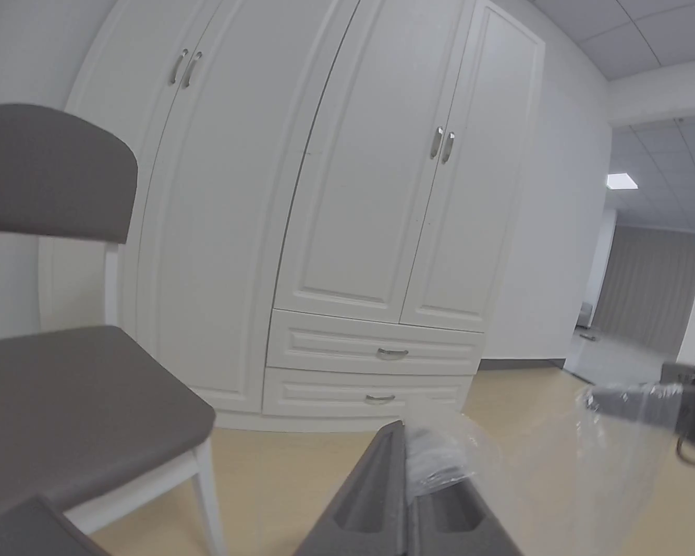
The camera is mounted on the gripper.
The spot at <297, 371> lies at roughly 32.5 inches from the camera.
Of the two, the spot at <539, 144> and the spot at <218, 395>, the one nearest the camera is the spot at <218, 395>.
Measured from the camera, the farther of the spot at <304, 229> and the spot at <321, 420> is the spot at <321, 420>.
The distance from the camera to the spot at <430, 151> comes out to 30.8 inches.
